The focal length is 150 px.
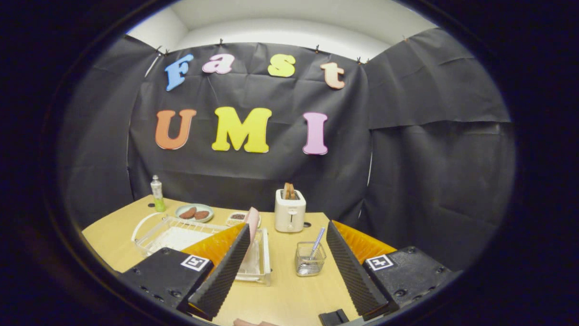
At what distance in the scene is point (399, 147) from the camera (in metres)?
0.733

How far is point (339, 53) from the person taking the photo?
95.3 cm

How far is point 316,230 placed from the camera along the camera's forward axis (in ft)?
2.052

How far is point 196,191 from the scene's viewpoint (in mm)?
837

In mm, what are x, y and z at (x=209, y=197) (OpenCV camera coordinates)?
(-504, 251, 857)

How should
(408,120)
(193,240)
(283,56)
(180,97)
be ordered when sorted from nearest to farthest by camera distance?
1. (193,240)
2. (408,120)
3. (180,97)
4. (283,56)

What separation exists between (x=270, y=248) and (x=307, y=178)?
22.57 inches

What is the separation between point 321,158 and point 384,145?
0.444m

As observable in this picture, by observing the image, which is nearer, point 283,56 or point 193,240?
point 193,240

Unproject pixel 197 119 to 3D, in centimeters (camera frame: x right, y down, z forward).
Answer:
(-58.0, -31.3, 80.8)

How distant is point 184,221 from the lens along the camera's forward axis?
0.479 metres

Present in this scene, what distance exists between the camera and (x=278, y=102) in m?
0.901

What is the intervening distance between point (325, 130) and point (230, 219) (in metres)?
0.810

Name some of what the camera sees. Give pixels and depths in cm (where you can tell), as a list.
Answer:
- worktop (285, 295)
- white dish rack (170, 232): 39.9 cm
- wire basket (309, 259)

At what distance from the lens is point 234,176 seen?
882 millimetres

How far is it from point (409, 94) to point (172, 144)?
1515 mm

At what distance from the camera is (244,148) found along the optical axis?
2.895ft

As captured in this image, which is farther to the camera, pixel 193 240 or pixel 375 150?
pixel 375 150
